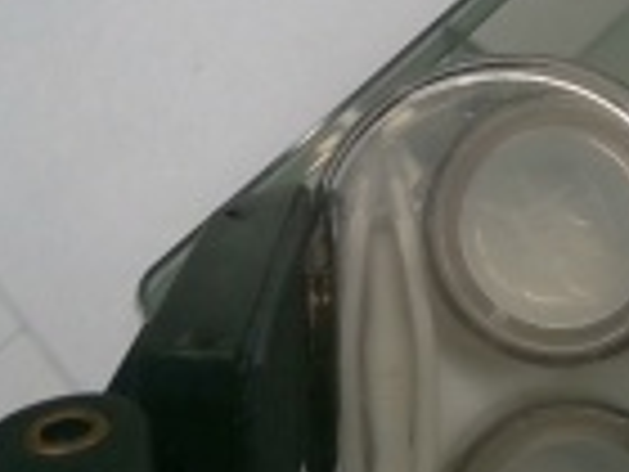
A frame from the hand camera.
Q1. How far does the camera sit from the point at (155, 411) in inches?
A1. about 2.9 inches

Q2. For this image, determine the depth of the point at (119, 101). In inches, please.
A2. about 8.5 inches

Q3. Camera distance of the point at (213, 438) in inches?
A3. about 2.9 inches

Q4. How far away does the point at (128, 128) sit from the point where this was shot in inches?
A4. about 8.3 inches

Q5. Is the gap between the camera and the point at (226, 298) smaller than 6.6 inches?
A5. yes

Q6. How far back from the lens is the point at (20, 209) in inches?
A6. about 8.3 inches

